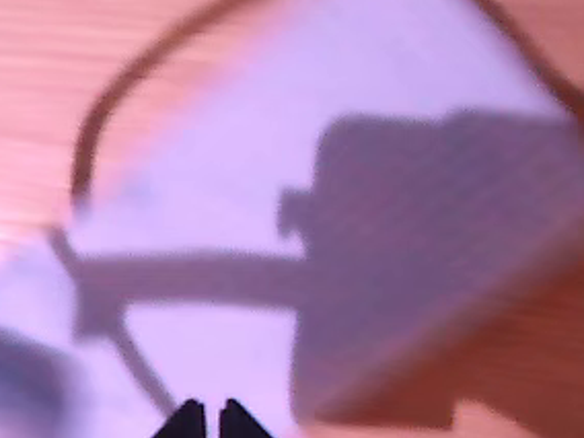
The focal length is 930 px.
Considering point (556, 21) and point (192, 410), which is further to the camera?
point (556, 21)

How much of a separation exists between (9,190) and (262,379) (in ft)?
0.215

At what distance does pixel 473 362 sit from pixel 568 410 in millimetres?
21

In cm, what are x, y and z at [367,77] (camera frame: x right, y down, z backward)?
(1.5, -2.8, -18.7)

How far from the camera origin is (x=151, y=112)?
18.8 centimetres

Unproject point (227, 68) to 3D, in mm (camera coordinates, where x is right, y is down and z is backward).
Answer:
(-13, -30, -187)

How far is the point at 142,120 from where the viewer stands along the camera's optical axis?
0.188m

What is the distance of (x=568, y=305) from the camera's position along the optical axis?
0.194m

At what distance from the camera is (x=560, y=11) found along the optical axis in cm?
18.8

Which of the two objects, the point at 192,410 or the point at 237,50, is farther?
the point at 237,50

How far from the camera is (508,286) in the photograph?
0.633 ft

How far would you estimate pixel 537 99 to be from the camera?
0.619 feet

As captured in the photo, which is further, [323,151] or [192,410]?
[323,151]

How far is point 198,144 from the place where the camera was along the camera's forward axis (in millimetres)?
188

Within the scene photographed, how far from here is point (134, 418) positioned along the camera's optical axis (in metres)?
0.193

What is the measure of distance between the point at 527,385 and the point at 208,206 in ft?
0.244

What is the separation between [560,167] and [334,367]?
0.060 meters

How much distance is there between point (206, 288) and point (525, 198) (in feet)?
0.217

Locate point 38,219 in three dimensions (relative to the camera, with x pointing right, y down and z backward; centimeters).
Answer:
(-5.3, 0.0, -18.9)

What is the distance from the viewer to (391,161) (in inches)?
7.44
